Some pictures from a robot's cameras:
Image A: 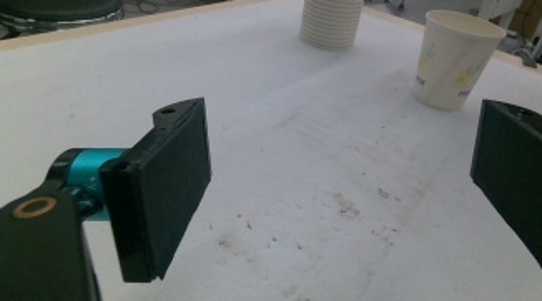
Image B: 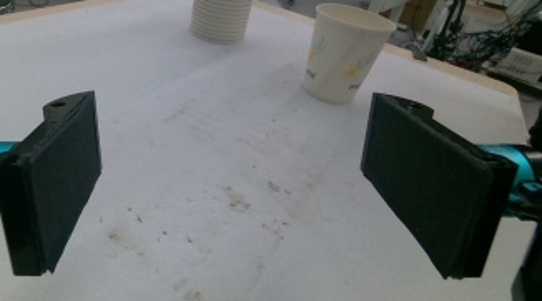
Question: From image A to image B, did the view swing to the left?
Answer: no

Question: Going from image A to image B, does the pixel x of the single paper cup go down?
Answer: yes

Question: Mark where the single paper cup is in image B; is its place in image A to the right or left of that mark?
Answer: right

